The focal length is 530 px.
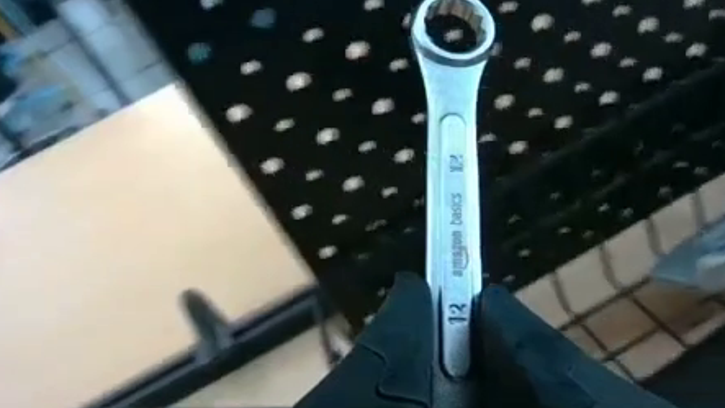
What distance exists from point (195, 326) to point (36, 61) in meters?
2.970

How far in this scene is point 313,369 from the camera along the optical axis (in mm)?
342

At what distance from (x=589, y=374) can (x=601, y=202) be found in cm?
23.6

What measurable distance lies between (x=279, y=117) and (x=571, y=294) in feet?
0.636

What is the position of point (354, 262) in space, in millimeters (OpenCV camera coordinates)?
(-3, 28, 252)

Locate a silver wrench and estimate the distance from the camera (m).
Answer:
[450,199], 0.110 m

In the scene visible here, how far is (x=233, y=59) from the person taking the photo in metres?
0.195

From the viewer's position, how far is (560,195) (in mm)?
267

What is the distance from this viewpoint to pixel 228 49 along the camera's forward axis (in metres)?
0.193

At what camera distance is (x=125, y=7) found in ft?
0.585

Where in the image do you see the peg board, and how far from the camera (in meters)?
[643,66], 0.245 meters

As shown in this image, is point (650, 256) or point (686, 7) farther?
point (650, 256)

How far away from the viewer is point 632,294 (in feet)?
0.926

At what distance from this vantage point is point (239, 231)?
50.4cm

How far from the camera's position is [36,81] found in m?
2.855

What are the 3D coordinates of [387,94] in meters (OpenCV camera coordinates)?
(0.010, -0.045, 0.217)

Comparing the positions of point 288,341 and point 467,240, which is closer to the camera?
point 467,240

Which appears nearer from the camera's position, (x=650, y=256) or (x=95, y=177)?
(x=650, y=256)

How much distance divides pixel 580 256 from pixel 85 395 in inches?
15.00
